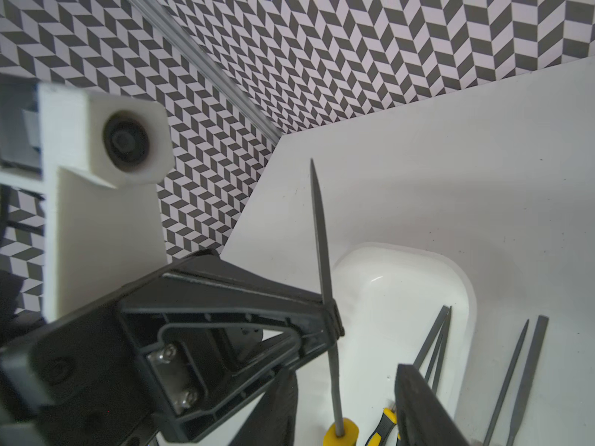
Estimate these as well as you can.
How far does the camera sit from the surface at (194,161)? (in m) Answer in a sentence.
=> Its depth is about 0.656m.
Guess how far the surface at (469,254) is from the lens. (in m) Tell me briefly.
=> Estimated at 0.259m.
How far is the surface at (591,186) from me, looking through this camera? (in m) Tell me briefly.
=> Maybe 0.214m.
How far from the camera would you say the surface at (288,390) is? (in m) Answer in a sentence.
=> The camera is 0.080m from the surface at (288,390).
hey which is further back, the surface at (528,45) or the surface at (573,162)
Tell me briefly.
=> The surface at (528,45), I'd say.
